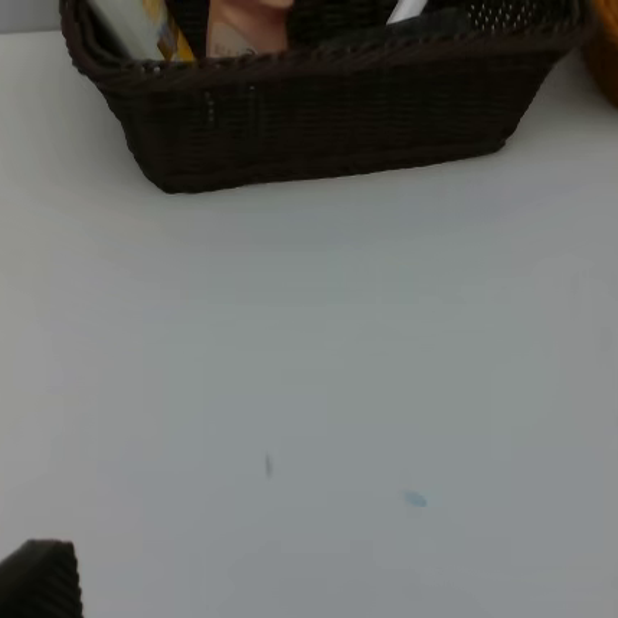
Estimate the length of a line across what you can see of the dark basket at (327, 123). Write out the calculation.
Physical size ≈ 19.9 cm
Edges: (104, 96), (533, 96)
Apparent size = 533 - 104 = 429 px
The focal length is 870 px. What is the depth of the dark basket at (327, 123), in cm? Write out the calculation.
Distance = focal length · physical size / apparent size = 870 · 19.9 / 429 = 40.4 cm
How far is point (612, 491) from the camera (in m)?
0.34
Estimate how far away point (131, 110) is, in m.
0.37
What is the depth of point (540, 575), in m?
0.31
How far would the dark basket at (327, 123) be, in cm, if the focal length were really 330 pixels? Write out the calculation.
Distance = focal length · physical size / apparent size = 330 · 19.9 / 429 = 15.3 cm
